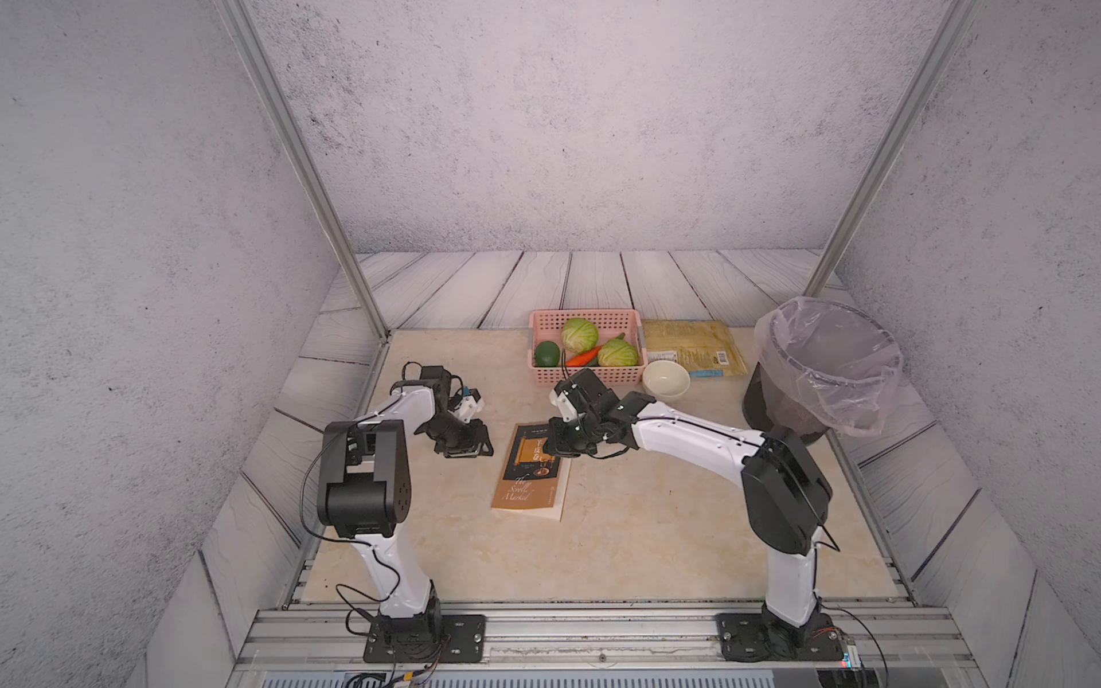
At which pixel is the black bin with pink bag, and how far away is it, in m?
(821, 362), 0.958 m
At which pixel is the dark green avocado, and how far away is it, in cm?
(546, 354), 112.6 cm
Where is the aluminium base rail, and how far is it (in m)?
(910, 650), 0.728 m
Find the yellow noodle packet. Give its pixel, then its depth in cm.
(708, 348), 116.3 cm
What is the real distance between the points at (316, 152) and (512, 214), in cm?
41.7
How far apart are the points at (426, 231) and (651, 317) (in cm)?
64.1
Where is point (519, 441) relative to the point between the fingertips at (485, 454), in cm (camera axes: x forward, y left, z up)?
3.8, -7.2, 2.3
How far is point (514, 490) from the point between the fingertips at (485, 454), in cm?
10.4
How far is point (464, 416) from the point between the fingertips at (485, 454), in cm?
11.5
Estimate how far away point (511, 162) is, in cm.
91.7
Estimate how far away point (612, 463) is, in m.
0.969
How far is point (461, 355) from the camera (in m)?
1.193
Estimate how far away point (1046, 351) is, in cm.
60.6
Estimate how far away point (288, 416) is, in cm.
85.3
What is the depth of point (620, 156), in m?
0.909
